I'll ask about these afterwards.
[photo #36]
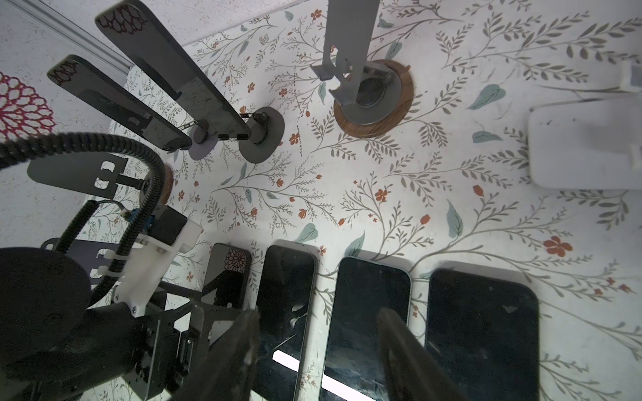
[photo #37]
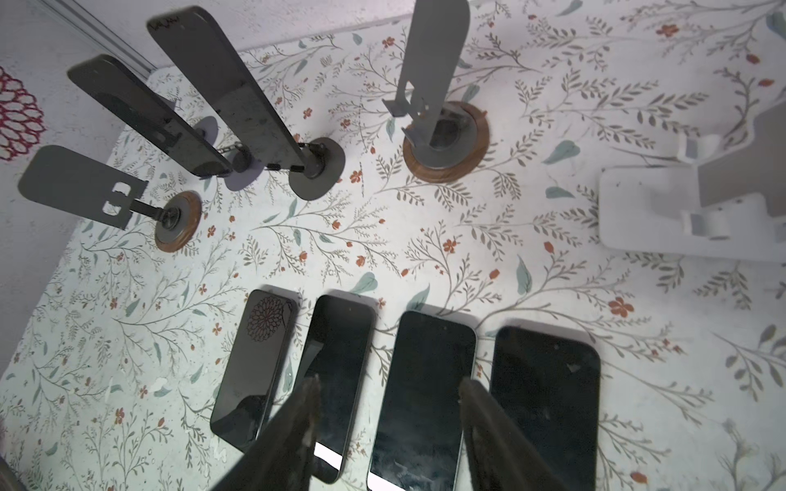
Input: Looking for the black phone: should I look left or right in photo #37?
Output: Left
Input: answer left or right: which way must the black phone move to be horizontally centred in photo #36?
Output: Left
